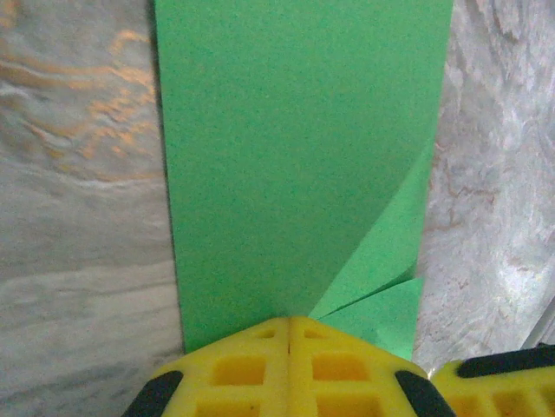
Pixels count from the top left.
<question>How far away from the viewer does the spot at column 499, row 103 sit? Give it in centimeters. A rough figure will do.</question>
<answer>The depth is 16 centimetres.</answer>
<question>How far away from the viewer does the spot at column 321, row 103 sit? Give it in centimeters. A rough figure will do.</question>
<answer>The depth is 8 centimetres.</answer>
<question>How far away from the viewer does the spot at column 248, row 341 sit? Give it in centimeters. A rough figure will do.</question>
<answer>The depth is 8 centimetres.</answer>
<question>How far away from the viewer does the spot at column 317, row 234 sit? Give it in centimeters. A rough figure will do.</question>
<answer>The depth is 9 centimetres.</answer>
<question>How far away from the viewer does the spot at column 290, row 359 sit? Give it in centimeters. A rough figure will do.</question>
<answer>The depth is 7 centimetres.</answer>
